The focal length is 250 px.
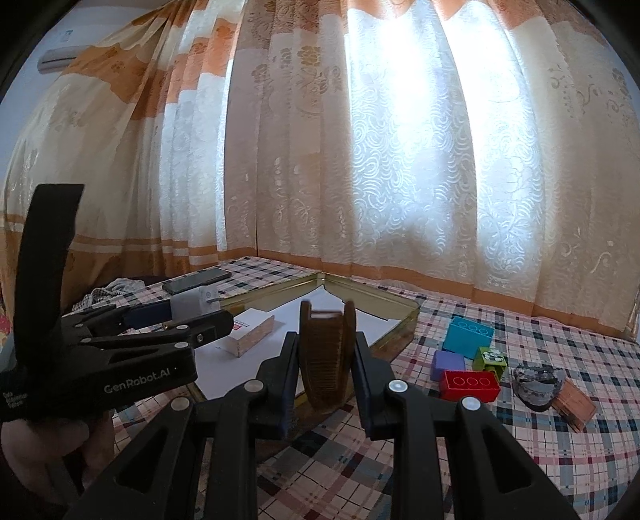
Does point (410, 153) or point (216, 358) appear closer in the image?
point (216, 358)

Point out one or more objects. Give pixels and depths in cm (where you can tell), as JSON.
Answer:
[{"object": "dark brown wooden comb", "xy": [327, 360], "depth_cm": 10.0}, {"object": "red toy brick", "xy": [469, 385], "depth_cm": 19.9}, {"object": "desk", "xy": [560, 460]}]

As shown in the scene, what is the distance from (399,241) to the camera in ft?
1.712

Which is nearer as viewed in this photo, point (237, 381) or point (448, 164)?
point (237, 381)

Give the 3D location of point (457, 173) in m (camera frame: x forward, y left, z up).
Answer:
(0.375, -0.246, 0.188)

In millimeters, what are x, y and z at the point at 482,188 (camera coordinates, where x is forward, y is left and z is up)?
(371, -300, 164)

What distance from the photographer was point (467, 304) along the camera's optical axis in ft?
1.413

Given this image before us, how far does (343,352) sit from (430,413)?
1.91 inches

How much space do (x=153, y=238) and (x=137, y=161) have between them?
442 millimetres

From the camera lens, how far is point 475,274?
16.89 inches

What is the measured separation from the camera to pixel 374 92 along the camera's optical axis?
1.349 ft

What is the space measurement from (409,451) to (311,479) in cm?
13.9

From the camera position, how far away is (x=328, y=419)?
194mm

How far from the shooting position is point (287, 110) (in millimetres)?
525

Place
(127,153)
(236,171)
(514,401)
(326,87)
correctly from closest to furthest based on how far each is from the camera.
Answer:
1. (514,401)
2. (326,87)
3. (236,171)
4. (127,153)

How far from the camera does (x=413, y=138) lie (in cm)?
42.5

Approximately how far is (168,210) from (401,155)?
961 mm

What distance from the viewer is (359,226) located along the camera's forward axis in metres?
0.527
